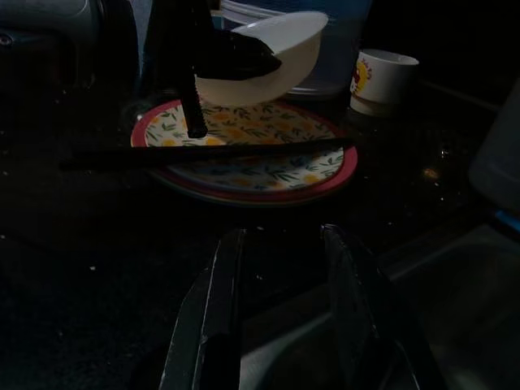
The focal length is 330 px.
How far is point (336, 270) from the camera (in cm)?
9.1
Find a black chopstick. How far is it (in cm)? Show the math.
Position in the image: (212, 151)
Edges: (59, 164), (348, 138)
Span in pixels = sqrt((348 - 59)^2 + (164 - 138)^2) = 290 px
True span: about 25.2 cm
Distance from the camera = focal length * true span / span in pixels = 330 * 25.2 / 290 = 28.7 cm
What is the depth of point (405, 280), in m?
0.271
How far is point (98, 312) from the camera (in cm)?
17.6
